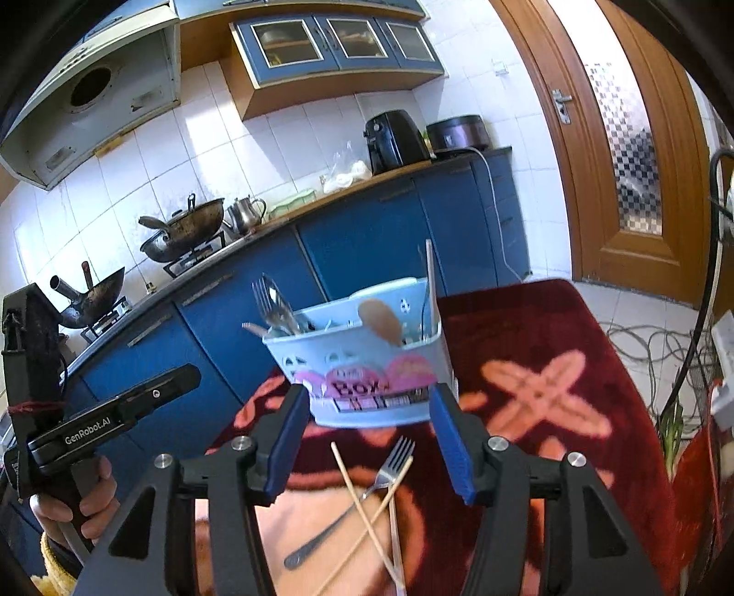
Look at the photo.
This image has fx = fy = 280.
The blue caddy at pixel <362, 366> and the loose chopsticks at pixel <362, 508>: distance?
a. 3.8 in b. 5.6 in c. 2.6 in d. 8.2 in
b
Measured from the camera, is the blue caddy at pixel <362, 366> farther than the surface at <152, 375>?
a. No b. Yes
a
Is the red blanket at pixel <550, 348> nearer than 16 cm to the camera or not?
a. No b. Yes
a
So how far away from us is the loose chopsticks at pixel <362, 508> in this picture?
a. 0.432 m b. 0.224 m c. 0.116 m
b
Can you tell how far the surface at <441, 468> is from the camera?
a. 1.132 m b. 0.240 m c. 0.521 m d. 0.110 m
b
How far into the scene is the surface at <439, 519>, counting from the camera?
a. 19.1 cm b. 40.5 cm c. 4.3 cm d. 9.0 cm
a
